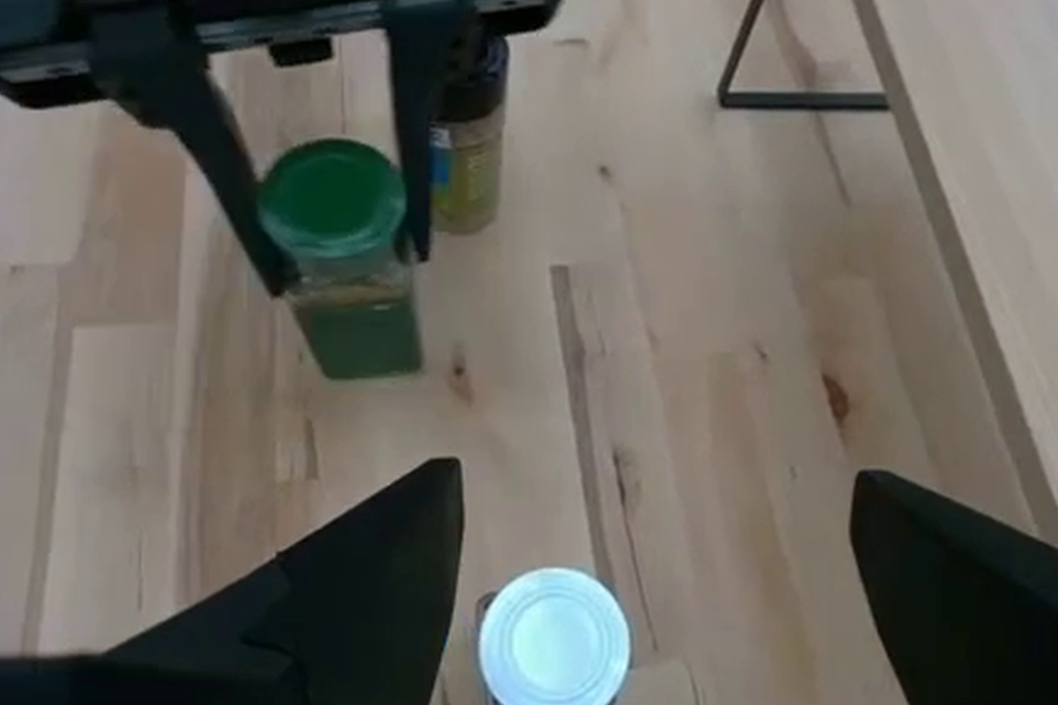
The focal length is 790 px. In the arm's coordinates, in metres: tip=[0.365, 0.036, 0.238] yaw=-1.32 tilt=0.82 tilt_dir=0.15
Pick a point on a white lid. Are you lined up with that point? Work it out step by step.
White lid: pixel (554, 650)
Spot straight below the gripper: (571, 635)
Gap right in the image ≈ -0.004 m
Gap up in the image ≈ -0.004 m
Image right, in the arm's axes = (cos(yaw), sin(yaw)) = (cos(-1.32), sin(-1.32)) = (0.248, -0.969)
Image up, in the arm's axes = (-sin(yaw), cos(yaw)) = (0.969, 0.248)
Move = gap right × image right + gap up × image up = -0.004 × (0.248, -0.969) + (-0.004) × (0.969, 0.248) = (-0.005, 0.003) m
Target = tip + move = (0.365, 0.036) + (-0.005, 0.003) = (0.360, 0.039) m
Distance to move = √((-0.005)² + 0.003²) = 0.006 m
Lined up (within 0.02 m)? 0.006 < 0.02, so yes
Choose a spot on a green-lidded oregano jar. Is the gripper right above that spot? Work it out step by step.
Green-lidded oregano jar: pixel (332, 196)
Spot straight below the gripper: (571, 635)
Gap right in the image ≈ -0.080 m
Gap up in the image ≈ 0.125 m
Image right, in the arm's axes = (cos(yaw), sin(yaw)) = (cos(-1.32), sin(-1.32)) = (0.248, -0.969)
Image up, in the arm's axes = (-sin(yaw), cos(yaw)) = (0.969, 0.248)
Move = gap right × image right + gap up × image up = -0.080 × (0.248, -0.969) + 0.125 × (0.969, 0.248) = (0.101, 0.109) m
Target = tip + move = (0.365, 0.036) + (0.101, 0.109) = (0.466, 0.145) m
Distance to move = √(0.101² + 0.109²) = 0.149 m
Lined up (within 0.02 m)? 0.149 ≥ 0.02, so no
